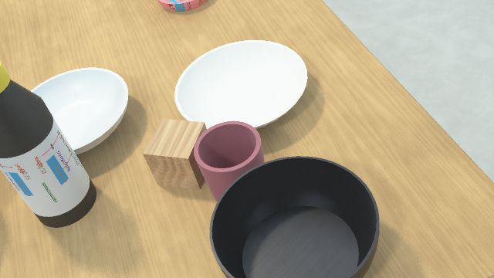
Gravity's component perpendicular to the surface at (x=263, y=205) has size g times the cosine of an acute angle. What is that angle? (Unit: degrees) around 59°
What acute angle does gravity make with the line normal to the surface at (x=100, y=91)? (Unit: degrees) around 39°
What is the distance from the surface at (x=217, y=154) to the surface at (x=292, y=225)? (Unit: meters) around 0.084 m
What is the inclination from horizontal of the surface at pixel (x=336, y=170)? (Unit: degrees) around 87°
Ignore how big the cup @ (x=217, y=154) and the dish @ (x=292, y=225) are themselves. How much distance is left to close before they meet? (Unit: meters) around 0.005 m
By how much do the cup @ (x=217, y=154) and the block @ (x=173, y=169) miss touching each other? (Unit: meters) around 0.005 m
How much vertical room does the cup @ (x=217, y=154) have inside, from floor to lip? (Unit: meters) around 0.042 m
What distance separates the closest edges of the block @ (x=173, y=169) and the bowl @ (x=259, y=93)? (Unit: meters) around 0.006 m
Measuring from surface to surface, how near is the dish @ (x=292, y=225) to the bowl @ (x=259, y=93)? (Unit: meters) around 0.060 m
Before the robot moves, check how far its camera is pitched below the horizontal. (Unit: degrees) around 46°
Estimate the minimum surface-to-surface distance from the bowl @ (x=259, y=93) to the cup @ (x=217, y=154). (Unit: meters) around 0.013 m
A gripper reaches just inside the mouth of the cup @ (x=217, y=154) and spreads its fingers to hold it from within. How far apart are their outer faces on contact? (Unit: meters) around 0.043 m
